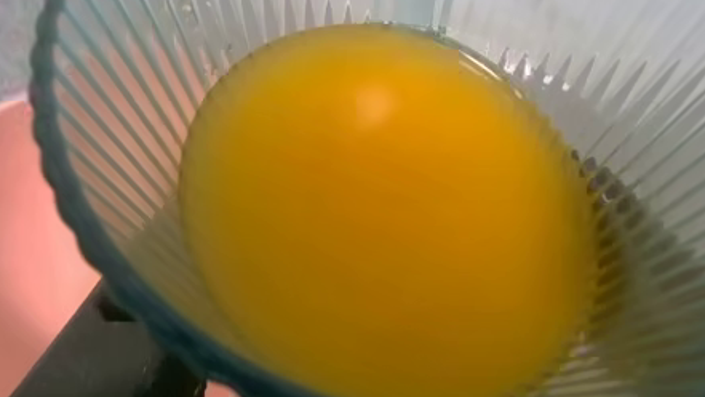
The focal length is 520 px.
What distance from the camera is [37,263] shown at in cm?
23.5

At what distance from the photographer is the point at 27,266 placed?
0.231m

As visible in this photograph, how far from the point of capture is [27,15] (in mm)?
306

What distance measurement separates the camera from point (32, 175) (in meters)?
0.228

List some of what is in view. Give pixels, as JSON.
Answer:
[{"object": "cup", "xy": [454, 170]}]

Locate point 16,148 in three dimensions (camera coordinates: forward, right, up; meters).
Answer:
(0.216, -0.141, 0.021)

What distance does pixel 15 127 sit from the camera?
21.2 centimetres

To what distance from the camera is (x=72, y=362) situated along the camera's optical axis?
73 millimetres

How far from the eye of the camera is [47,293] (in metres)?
0.234

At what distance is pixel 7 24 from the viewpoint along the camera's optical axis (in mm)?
299
